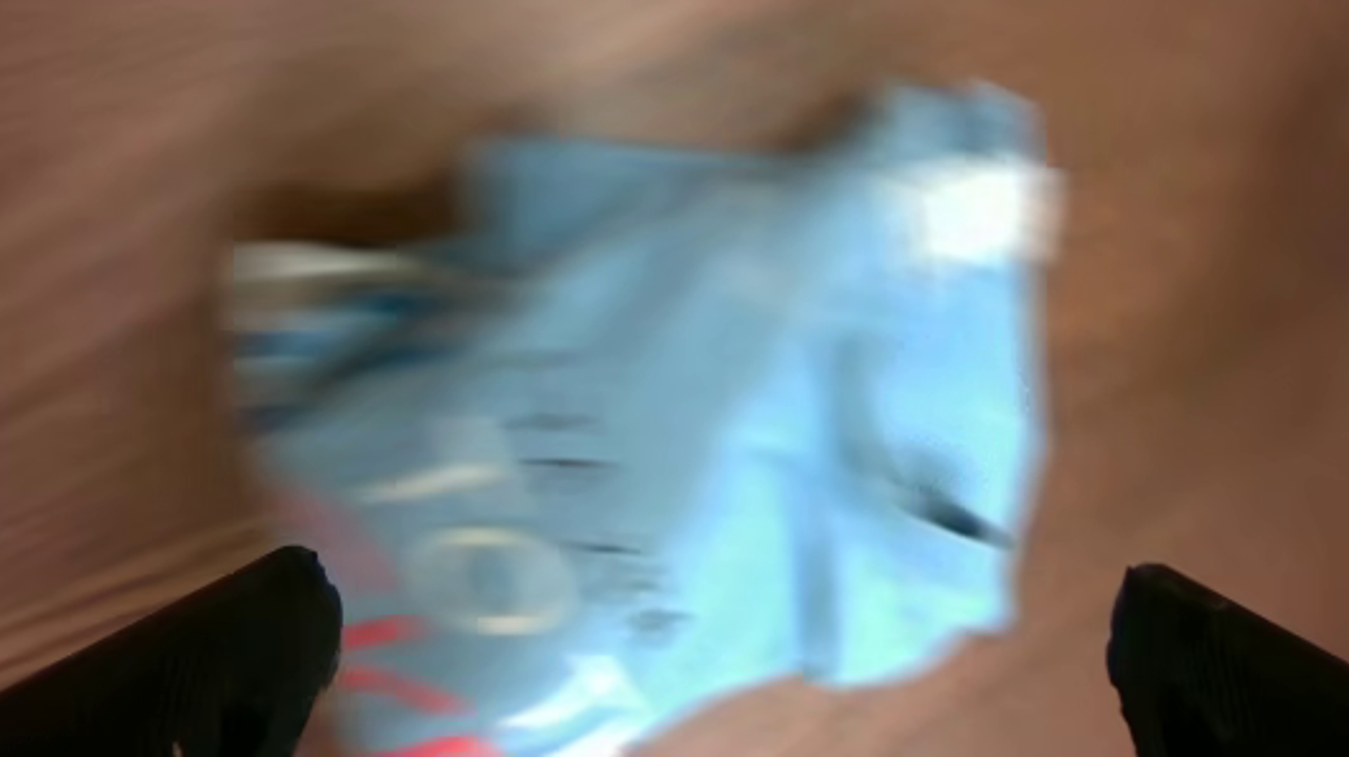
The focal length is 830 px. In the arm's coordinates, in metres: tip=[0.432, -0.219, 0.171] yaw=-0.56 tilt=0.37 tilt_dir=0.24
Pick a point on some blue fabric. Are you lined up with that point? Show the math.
Blue fabric: at (748, 397)
Where the gripper would land: (590, 331)
Gap right in the image ≈ 0.044 m
Gap up in the image ≈ -0.022 m
Image right, in the arm's axes = (cos(yaw), sin(yaw)) = (cos(-0.56), sin(-0.56)) = (0.847, -0.531)
Image up, in the arm's axes = (-sin(yaw), cos(yaw)) = (0.531, 0.847)
Move = gap right × image right + gap up × image up = 0.044 × (0.847, -0.531) + (-0.022) × (0.531, 0.847) = (0.026, -0.042) m
Target = tip + move = (0.432, -0.219) + (0.026, -0.042) = (0.458, -0.261) m
Length of the move = √(0.026² + (-0.042)²) = 0.049 m
Lined up (within 0.02 m)? 0.049 ≥ 0.02, so no
